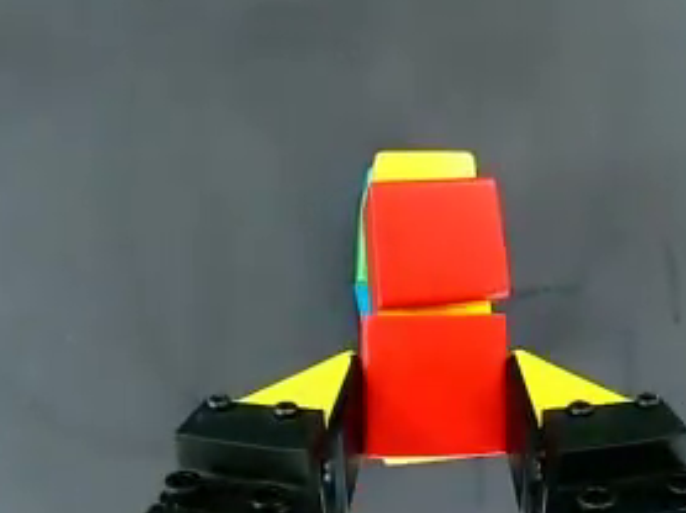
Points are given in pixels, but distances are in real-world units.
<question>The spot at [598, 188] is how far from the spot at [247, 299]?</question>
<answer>approx 17.7cm</answer>
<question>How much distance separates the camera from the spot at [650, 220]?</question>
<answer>I'd estimate 23.5cm.</answer>
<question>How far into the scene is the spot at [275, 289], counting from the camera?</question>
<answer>The camera is 22.9cm from the spot at [275, 289].</answer>
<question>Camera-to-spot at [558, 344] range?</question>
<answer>About 22.5cm.</answer>
